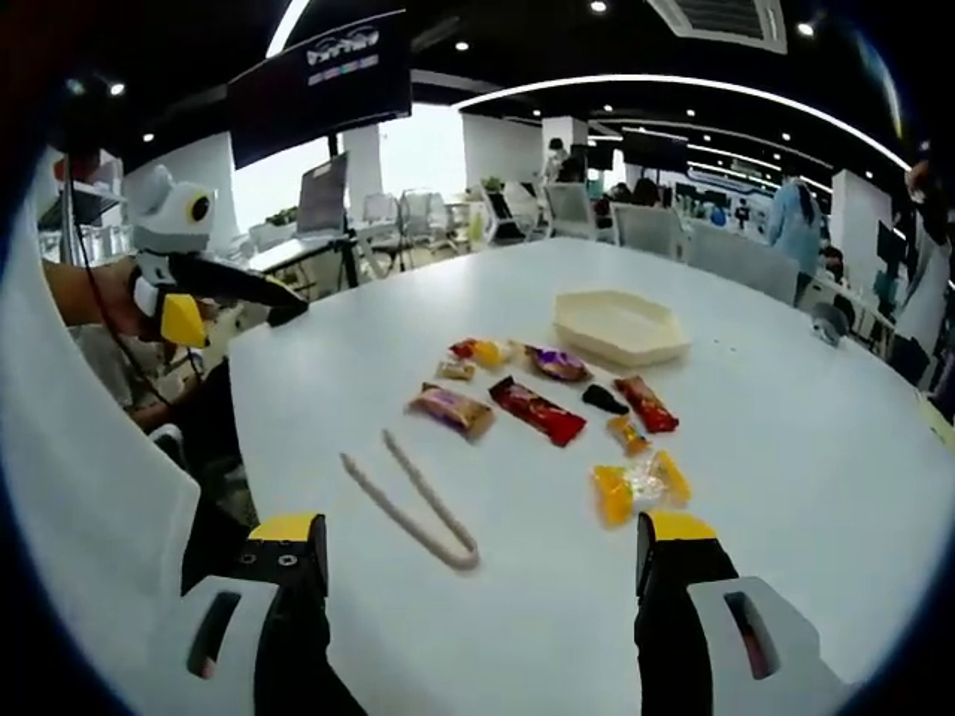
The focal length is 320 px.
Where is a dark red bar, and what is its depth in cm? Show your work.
Location: (537, 410)
Endpoints: (493, 386), (577, 436)
Size in the image = √((577 - 493)² + (436 - 386)²) = 98 px
Actual size ≈ 9.3 cm
Distance = focal length × actual size / size in the image = 320 × 9.3 / 98 = 30.4 cm
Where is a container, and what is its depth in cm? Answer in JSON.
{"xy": [620, 325], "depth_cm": 44.4}
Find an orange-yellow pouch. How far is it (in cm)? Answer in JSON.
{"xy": [636, 485], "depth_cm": 20.0}
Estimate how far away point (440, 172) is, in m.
4.517
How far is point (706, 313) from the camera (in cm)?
50.9
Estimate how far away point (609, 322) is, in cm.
45.3
